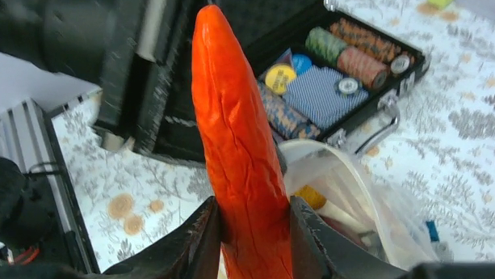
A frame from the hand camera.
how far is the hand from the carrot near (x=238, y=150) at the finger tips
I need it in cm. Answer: 3.9 centimeters from the fingertips.
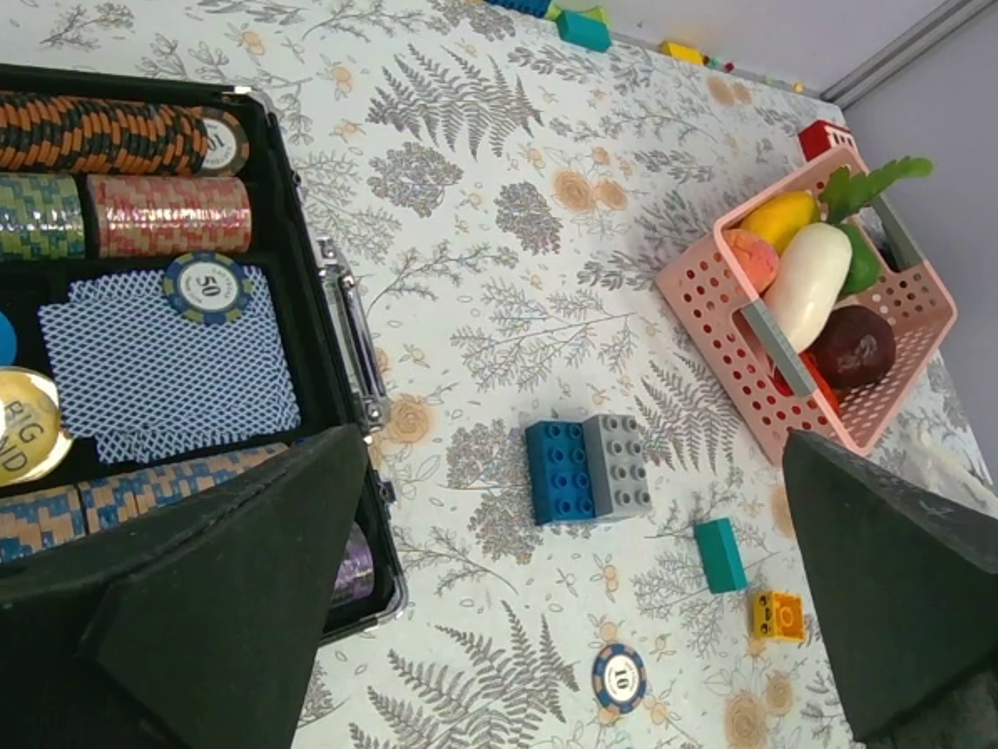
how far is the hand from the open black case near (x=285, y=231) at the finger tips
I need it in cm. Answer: 29.1 centimeters from the fingertips.
